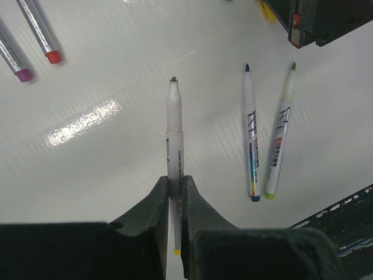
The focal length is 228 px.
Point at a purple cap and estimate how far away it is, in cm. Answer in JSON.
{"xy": [22, 74], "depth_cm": 17.8}
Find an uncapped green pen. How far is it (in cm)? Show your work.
Pixel: (280, 133)
Endpoints: (269, 199), (294, 62)
Span in the image = sqrt((294 - 269)^2 + (199 - 62)^2) = 139 px
Actual span: about 13.5 cm
Distance = focal length * actual span / span in the image = 228 * 13.5 / 139 = 22.1 cm
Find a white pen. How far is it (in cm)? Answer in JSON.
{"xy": [174, 122], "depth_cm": 12.5}
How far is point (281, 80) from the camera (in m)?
0.211
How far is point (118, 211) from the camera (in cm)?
22.5
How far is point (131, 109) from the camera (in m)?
0.202
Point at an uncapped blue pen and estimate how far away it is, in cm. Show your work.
Pixel: (251, 133)
Endpoints: (247, 63), (255, 201)
Span in the image = sqrt((255 - 247)^2 + (201 - 63)^2) = 138 px
Actual span: about 13.4 cm
Distance = focal length * actual span / span in the image = 228 * 13.4 / 138 = 22.1 cm
